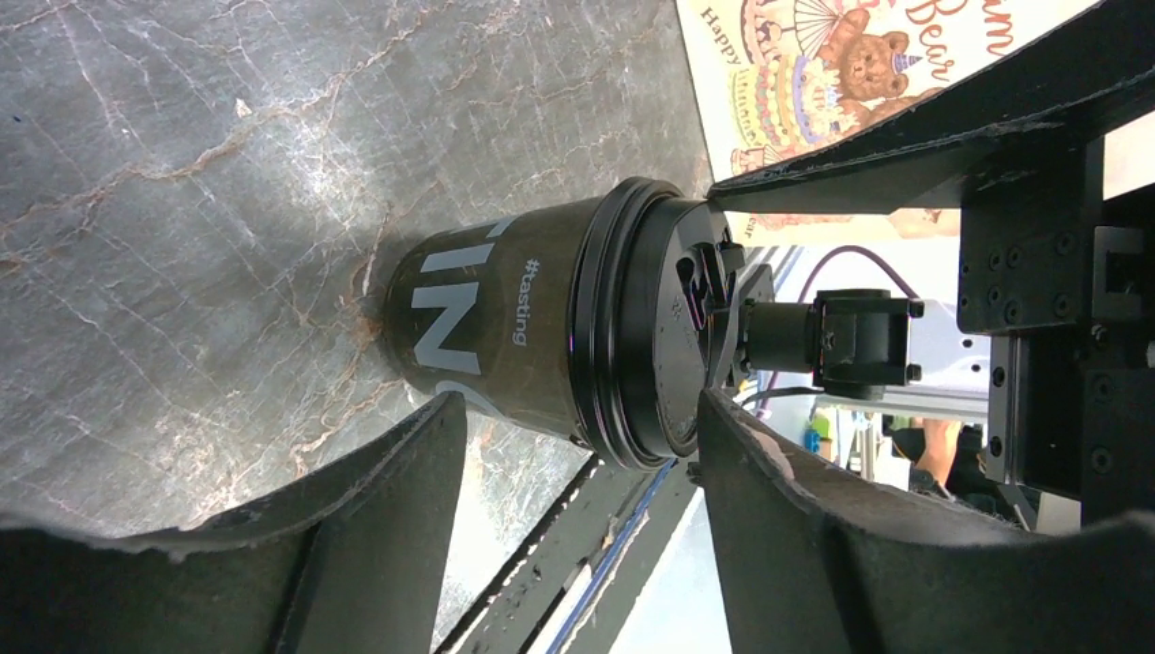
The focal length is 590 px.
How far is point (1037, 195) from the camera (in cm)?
14.9
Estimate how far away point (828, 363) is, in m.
0.475
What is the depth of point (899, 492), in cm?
8.5
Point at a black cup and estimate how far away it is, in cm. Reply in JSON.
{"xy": [559, 312], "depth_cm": 14.7}
